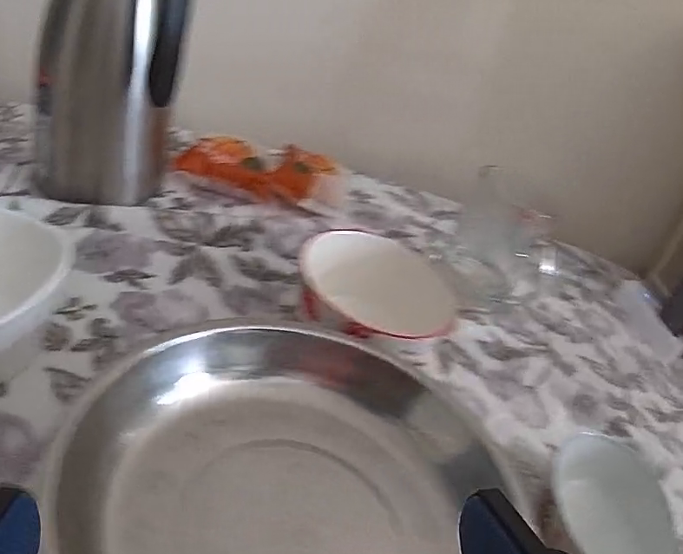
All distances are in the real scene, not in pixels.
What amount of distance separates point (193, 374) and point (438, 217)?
0.416 metres

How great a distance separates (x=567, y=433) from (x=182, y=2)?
16.90 inches

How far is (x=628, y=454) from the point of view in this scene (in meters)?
0.324

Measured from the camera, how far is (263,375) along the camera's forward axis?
0.290 meters

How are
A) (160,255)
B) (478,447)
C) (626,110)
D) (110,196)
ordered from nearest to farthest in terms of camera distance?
(478,447)
(160,255)
(110,196)
(626,110)

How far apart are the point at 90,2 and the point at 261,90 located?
0.291m

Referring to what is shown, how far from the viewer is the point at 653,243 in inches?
30.05

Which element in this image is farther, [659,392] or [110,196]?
[659,392]

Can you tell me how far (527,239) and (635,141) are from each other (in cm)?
39.1

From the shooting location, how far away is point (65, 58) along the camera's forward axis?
0.352m

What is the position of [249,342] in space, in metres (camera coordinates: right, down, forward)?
(-0.050, 0.036, 0.288)

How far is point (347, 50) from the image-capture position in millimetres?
593

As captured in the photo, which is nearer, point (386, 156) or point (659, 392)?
point (659, 392)

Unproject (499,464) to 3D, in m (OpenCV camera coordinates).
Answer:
(0.089, 0.098, 0.269)

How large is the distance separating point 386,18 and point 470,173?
0.232 metres

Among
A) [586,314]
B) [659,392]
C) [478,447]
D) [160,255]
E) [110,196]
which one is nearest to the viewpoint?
[478,447]

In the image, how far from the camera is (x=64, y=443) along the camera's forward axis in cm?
19.2

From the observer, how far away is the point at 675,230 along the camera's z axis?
74.7 centimetres

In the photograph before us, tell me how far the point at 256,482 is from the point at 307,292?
12.7 cm

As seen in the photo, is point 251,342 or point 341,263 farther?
point 341,263

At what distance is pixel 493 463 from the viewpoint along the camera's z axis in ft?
0.888

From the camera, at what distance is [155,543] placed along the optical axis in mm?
202

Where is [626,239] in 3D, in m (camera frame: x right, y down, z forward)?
(0.453, -0.071, 0.758)
